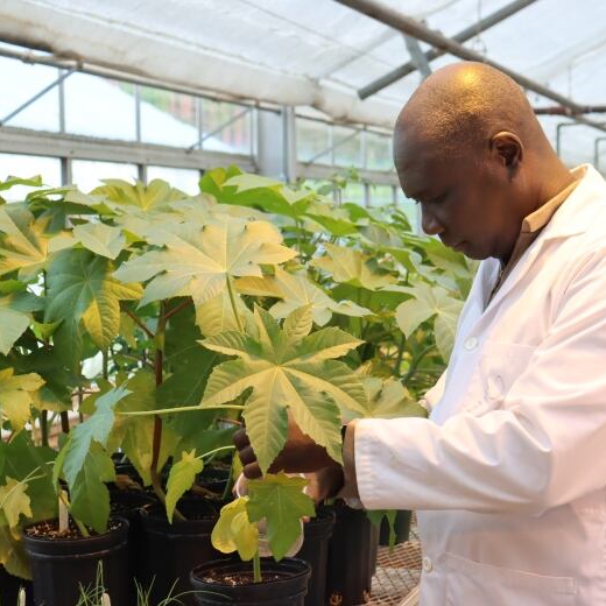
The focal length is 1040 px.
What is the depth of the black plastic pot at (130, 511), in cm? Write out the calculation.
Endpoints: (141, 488), (131, 576)
Real size ≈ 15.4 cm
Size in pixels = √((141 - 131)² + (576 - 488)²) = 89 px
Distance from the camera = focal length · real size / size in pixels = 1040 · 15.4 / 89 = 180.0 cm
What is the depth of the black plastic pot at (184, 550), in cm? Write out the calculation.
Endpoints: (189, 496), (189, 605)
Real size ≈ 18.3 cm
Size in pixels = 605 - 496 = 109 px
Distance from the camera = focal length · real size / size in pixels = 1040 · 18.3 / 109 = 174.6 cm
